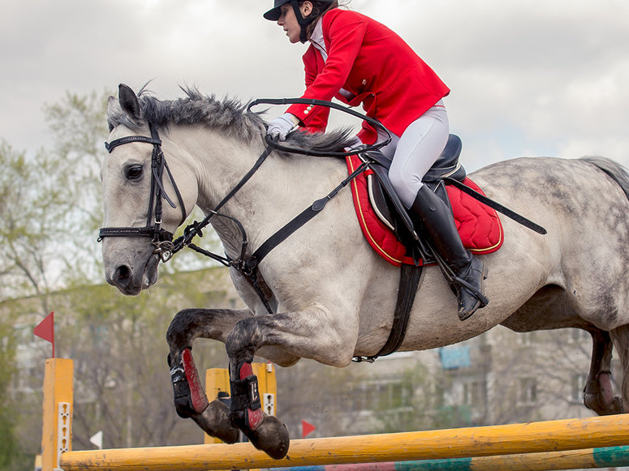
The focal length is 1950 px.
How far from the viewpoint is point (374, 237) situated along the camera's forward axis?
26.2 ft

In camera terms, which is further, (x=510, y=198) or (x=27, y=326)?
(x=27, y=326)

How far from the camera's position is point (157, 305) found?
49.1 meters

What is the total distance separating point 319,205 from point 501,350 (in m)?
55.9

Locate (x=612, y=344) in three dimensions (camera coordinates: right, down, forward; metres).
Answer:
(1.60, 0.59, 10.43)

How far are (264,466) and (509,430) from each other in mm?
1527

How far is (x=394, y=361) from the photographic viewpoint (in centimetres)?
7536

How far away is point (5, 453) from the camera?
202 feet

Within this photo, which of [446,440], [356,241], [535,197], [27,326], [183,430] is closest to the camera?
[446,440]

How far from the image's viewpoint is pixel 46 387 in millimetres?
9280

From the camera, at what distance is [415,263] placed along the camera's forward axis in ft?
26.9

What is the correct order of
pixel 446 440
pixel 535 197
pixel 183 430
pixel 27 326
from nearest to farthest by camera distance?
1. pixel 446 440
2. pixel 535 197
3. pixel 183 430
4. pixel 27 326

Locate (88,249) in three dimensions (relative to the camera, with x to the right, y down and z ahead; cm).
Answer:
(-596, 36, 5129)

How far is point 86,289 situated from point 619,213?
41134 mm

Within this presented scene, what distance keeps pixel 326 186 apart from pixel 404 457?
1837 millimetres

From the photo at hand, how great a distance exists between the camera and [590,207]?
9791mm

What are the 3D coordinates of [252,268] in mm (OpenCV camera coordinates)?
(-249, 135, 7878)

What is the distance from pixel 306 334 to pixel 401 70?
174 cm

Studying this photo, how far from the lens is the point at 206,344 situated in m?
48.8

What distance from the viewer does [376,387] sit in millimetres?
65859

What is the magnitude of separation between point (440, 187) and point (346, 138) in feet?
1.69

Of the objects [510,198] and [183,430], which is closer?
[510,198]

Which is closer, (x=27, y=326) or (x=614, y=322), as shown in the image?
(x=614, y=322)
